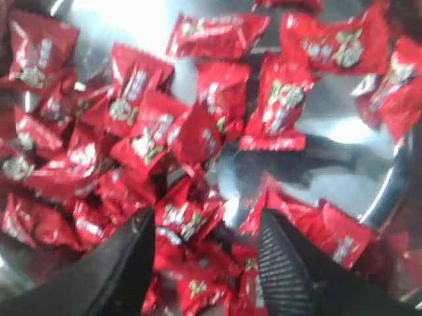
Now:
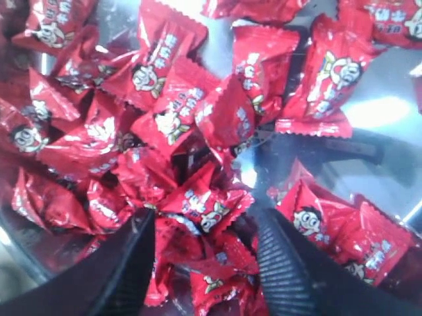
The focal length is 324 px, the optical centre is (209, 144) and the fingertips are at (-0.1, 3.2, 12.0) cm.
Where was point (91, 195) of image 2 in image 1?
[77, 215]
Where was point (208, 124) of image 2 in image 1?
[178, 144]
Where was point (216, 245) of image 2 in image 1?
[197, 252]
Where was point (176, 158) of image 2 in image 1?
[153, 177]
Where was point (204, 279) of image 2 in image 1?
[189, 284]
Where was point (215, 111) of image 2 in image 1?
[183, 132]
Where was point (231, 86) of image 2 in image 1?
[196, 111]
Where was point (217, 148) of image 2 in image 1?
[189, 164]
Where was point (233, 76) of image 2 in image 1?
[197, 102]
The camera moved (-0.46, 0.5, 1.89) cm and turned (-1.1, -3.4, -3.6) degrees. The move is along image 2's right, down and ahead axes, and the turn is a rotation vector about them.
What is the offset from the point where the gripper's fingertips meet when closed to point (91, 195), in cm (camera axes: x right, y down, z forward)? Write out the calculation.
Match in image 1: (77, 215)
Lens distortion: small
Corrected for the turn = (77, 215) rotated by (1.1, 3.4, 3.6) degrees = (95, 199)
Shift in x = 95 - 91 = 4 px, too small to triangulate
Depth ≈ 15.1 cm
Right of the camera = (x - centre x) · depth / focal length = (91 - 209) · 15.1 / 324 = -5.5 cm
Down from the camera = (y - centre y) · depth / focal length = (195 - 144) · 15.1 / 324 = 2.4 cm
Offset = (right, down, depth) - fingertips = (-5.5, 2.4, 15.1) - (-0.1, 3.2, 12.0) = (-5.4, -0.8, 3.1) cm
Between the fingers? no
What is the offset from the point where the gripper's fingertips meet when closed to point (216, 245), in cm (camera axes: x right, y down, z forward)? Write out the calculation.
Match in image 1: (197, 252)
Lens distortion: small
Corrected for the turn = (197, 252) rotated by (1.1, 3.4, 3.6) degrees = (210, 245)
Shift in x = 210 - 216 = -6 px, too small to triangulate
Depth ≈ 15.0 cm
Right of the camera = (x - centre x) · depth / focal length = (216 - 209) · 15.0 / 324 = 0.3 cm
Down from the camera = (y - centre y) · depth / focal length = (245 - 144) · 15.0 / 324 = 4.7 cm
Offset = (right, down, depth) - fingertips = (0.3, 4.7, 15.0) - (-0.1, 3.2, 12.0) = (0.4, 1.5, 3.0) cm
Between the fingers? no
